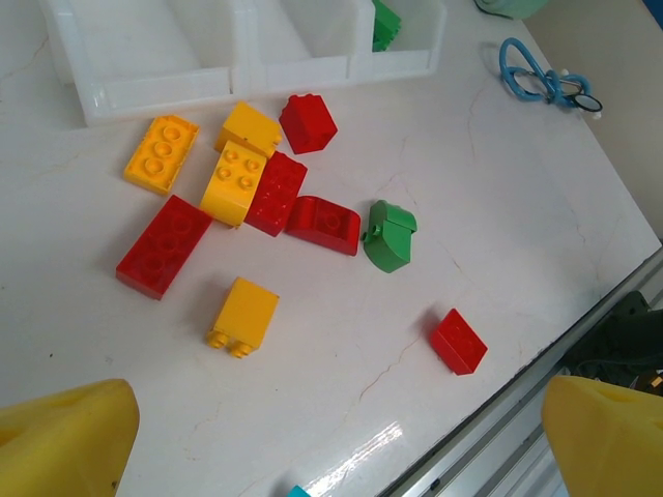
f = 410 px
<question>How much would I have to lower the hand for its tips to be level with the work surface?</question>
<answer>7.8 inches</answer>
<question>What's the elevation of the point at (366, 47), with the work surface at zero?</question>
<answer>2.1 inches</answer>
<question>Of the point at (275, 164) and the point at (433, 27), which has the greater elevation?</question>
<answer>the point at (433, 27)</answer>
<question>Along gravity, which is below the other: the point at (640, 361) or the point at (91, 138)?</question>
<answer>the point at (91, 138)</answer>
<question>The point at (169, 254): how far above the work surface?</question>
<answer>0.9 inches</answer>
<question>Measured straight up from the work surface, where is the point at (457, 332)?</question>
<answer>0.9 inches</answer>
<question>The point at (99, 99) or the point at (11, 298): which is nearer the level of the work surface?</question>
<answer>the point at (11, 298)</answer>
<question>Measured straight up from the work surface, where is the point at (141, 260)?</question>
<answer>0.9 inches</answer>
